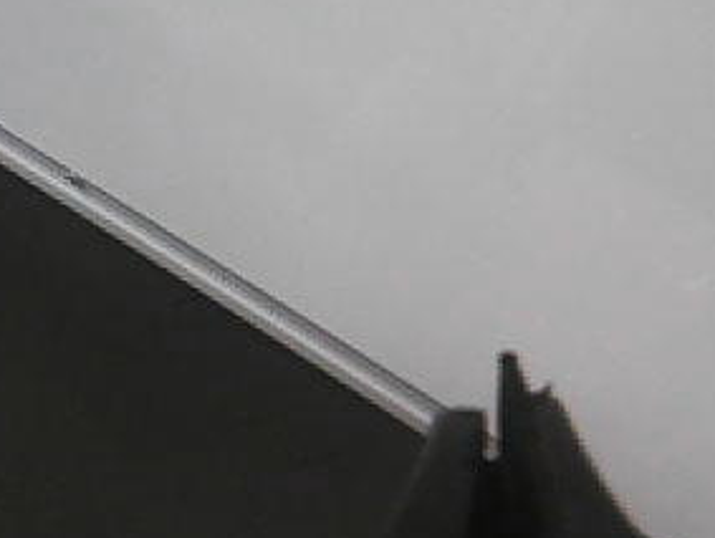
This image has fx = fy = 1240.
From the viewpoint of this photo, the point at (114, 438) is 124.4 cm away.
Between the point at (221, 127) and the point at (612, 521), the object deeper in the scene is the point at (221, 127).
The distance from the camera to the point at (493, 511) is 9.4 cm.
The depth of the point at (362, 354) is 50.1 cm.
The direct distance between the point at (612, 521) and the point at (221, 127) works out to 40.9 cm.
In camera coordinates, the point at (317, 493) has a depth of 120.1 cm.
The direct distance between the point at (114, 438) and the point at (362, 354) works out to 78.9 cm.
The Euclidean distance from the point at (493, 511) to the point at (238, 506) measures 113.8 cm.
